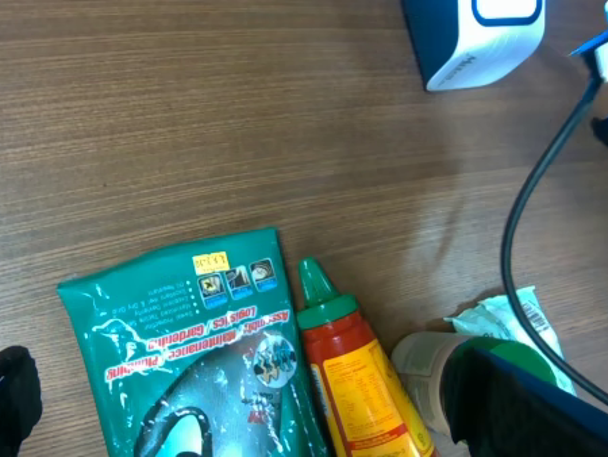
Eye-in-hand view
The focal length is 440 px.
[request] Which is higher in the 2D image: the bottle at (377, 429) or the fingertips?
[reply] the fingertips
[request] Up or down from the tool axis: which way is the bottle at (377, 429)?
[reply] down
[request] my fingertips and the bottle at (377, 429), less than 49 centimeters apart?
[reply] yes
